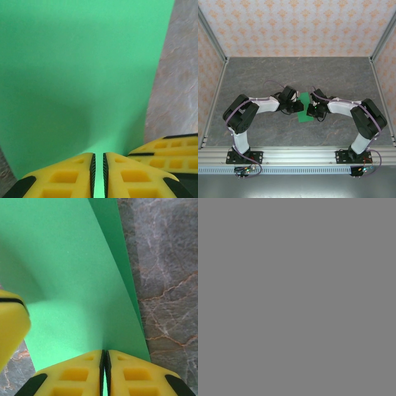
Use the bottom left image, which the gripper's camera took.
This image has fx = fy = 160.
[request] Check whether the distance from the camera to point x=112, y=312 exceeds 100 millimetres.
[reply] No.
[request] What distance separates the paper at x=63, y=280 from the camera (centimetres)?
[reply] About 8.9 centimetres.
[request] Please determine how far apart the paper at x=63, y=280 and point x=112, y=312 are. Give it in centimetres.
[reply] About 3.2 centimetres.
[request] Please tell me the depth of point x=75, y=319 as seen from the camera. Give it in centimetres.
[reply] About 9.4 centimetres.
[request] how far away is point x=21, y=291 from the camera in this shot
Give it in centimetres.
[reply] About 11.0 centimetres.
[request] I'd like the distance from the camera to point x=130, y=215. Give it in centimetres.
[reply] About 6.3 centimetres.
